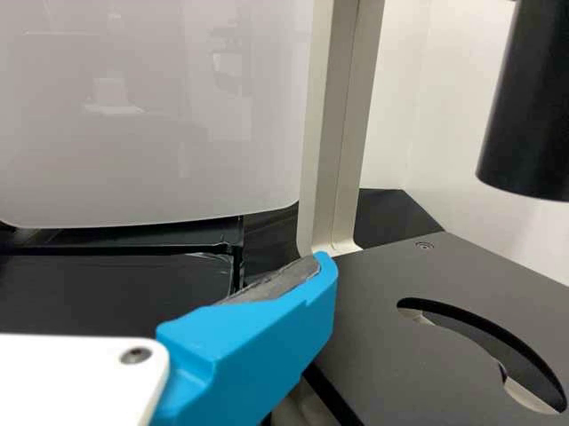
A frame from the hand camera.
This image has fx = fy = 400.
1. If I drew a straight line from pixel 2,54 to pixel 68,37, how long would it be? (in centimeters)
5.3
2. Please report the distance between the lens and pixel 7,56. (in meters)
0.312
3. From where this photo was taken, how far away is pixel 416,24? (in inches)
29.4
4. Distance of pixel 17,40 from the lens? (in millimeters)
309
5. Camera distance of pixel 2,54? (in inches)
12.3
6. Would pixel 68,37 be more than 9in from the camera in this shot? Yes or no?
yes
